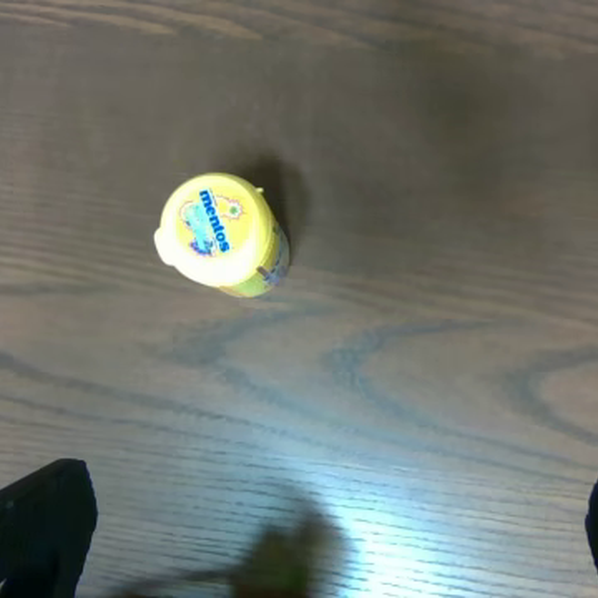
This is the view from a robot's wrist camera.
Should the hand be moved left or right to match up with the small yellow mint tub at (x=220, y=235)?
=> Left.
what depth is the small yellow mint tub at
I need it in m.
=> 0.262 m.
